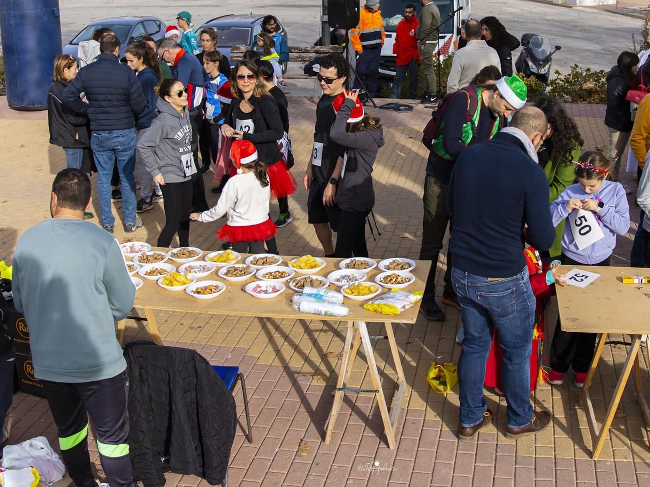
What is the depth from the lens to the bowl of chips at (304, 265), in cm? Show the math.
Edge pixels: (288, 263), (325, 263)
True size parallel to the image plane ≈ 25.1 cm
Apparent size = 325 − 288 = 37 px
Focal length ≈ 790 px
Distance = focal length × true size / apparent size = 790 × 25.1 / 37 = 535.9 cm
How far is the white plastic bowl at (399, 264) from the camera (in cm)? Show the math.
Edge pixels: (377, 264), (416, 264)
True size parallel to the image plane ≈ 25.5 cm
Apparent size = 416 − 377 = 39 px
Distance = focal length × true size / apparent size = 790 × 25.5 / 39 = 516.5 cm
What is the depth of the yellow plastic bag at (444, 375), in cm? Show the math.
Edge pixels: (442, 362), (442, 394)
True size parallel to the image plane ≈ 21.8 cm
Apparent size = 394 − 362 = 32 px
Distance = focal length × true size / apparent size = 790 × 21.8 / 32 = 538.2 cm
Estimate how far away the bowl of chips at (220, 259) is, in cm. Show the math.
Edge pixels: (204, 259), (241, 254)
True size parallel to the image plane ≈ 25.3 cm
Apparent size = √((241 − 204)² + (259 − 254)²) = 37 px
Distance = focal length × true size / apparent size = 790 × 25.3 / 37 = 540.2 cm
